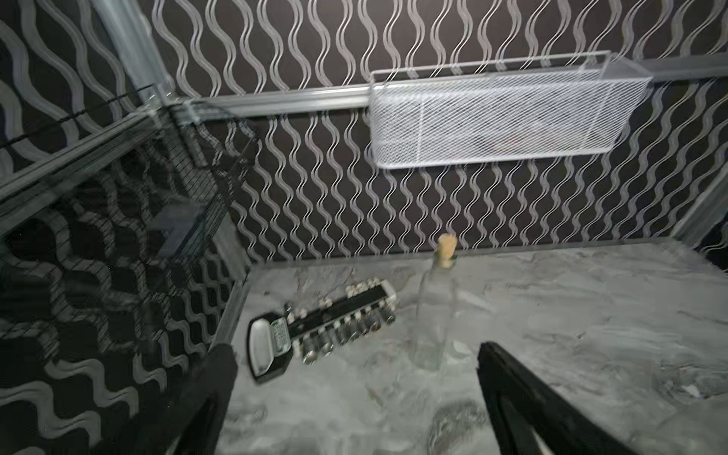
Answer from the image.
Work out whether the spot at (477,394) or the spot at (651,220) is the more distant one.
the spot at (651,220)

How far does the spot at (149,409) lie from the point of view of this shot? Answer in millimetres.
406 mm

What is the depth value of the spot at (394,290)? Answer in millimetres.
599 mm

Given the spot at (169,429) and the spot at (121,322), return the one closer to the camera.
the spot at (169,429)

What is the depth value of the spot at (399,275)? Answer in millimetres.
633 mm

Roughly how far is the spot at (399,275) from the spot at (651,220) in the actual scene? Answer in millimetres.
691 mm

Based on this photo, what's the distance between the spot at (477,394) and the spot at (394,290)? Answer in millimetres.
237 mm

